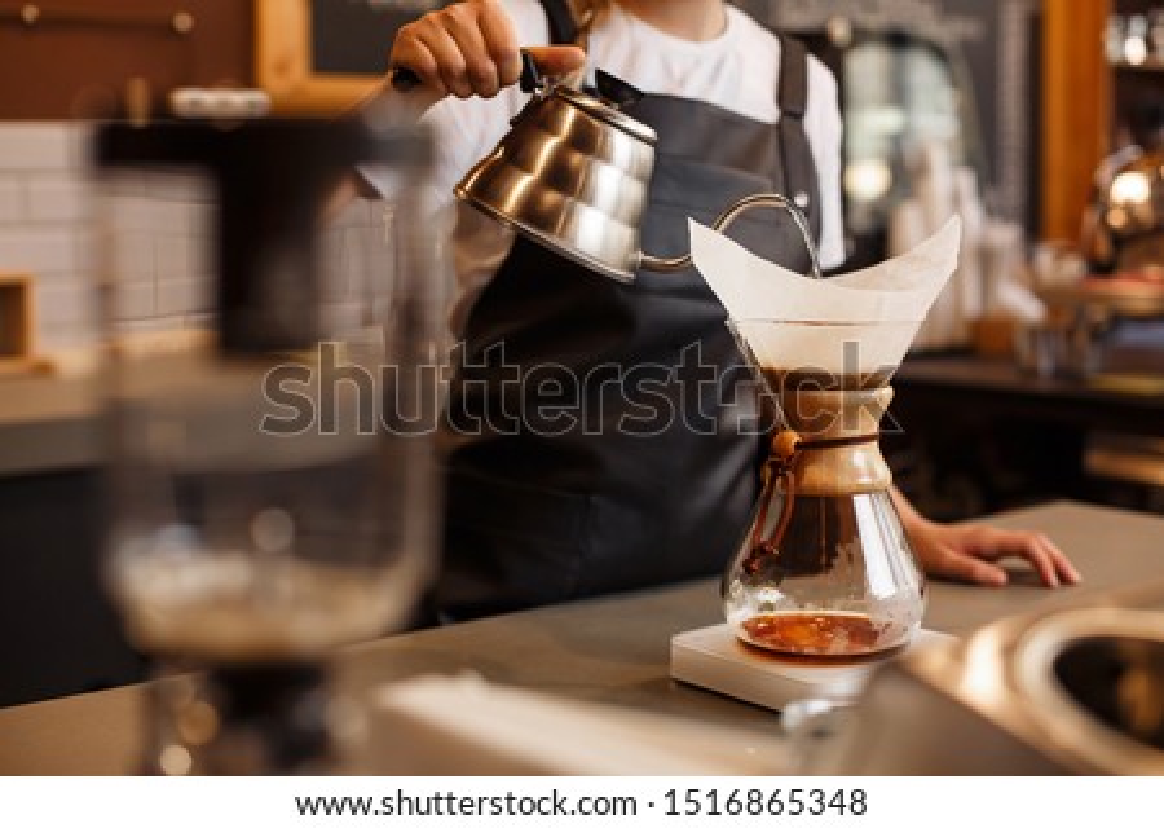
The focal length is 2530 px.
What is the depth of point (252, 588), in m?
1.038
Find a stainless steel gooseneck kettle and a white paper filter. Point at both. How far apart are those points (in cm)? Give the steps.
Stainless steel gooseneck kettle: pixel (585, 177), depth ~ 152.5 cm
White paper filter: pixel (826, 306), depth ~ 144.1 cm
Offset in the image plane ~ 15.9 cm
Depth offset = 152.5 - 144.1 = 8.4 cm
Straight-line distance = sqrt(offset in the image plane**2 + depth offset**2) = sqrt(15.9**2 + 8.4**2) = 18.0 cm
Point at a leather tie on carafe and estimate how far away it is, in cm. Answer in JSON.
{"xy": [782, 474], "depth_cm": 147.7}
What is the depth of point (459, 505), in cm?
192.9
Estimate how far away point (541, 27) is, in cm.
192.2
